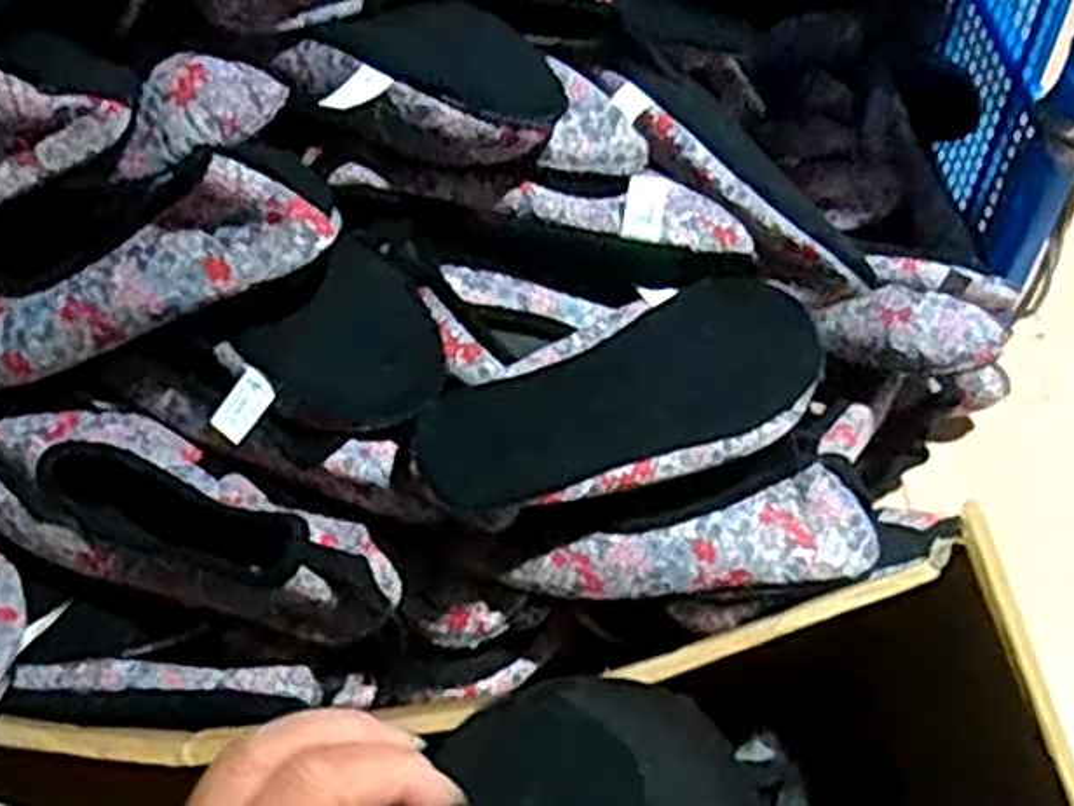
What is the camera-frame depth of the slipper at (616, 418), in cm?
62.1
